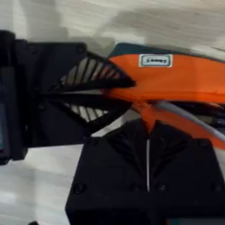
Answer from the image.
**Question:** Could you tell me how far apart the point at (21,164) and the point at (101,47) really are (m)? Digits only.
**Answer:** 0.211

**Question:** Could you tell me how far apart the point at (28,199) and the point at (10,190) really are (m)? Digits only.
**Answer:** 0.029

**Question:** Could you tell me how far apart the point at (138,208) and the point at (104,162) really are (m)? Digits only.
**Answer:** 0.048

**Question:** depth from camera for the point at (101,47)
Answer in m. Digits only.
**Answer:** 0.300

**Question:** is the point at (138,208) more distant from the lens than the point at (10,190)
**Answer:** no

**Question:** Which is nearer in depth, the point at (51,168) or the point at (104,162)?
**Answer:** point at (104,162)

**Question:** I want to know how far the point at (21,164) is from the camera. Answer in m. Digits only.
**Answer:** 0.364

